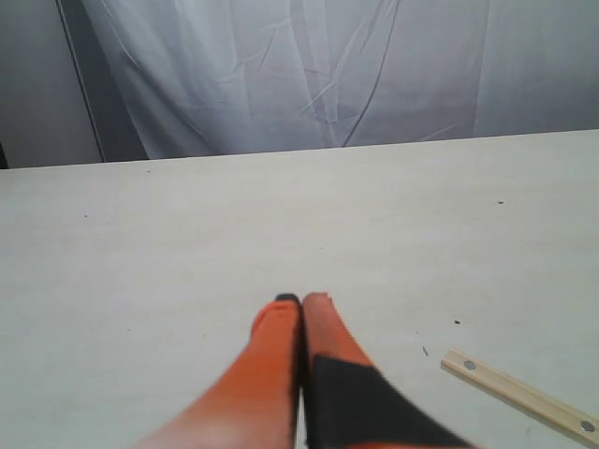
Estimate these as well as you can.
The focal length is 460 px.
Q: Report the distance the wooden stick at (577, 425) lies ahead of the fingertips along the gripper's heading. In centimeters, please. Reply in plain English.
A: Around 12.6 cm to go.
Q: Does the wooden stick at (577, 425) lie left or right of the jaws? Reply in plain English.
A: Should be right.
Q: Vertically, in the tool's frame, how far is it from the tool tip's line to the wooden stick at (577, 425)? In centimeters, please. Reply in plain English.
A: Go 16.3 cm down.
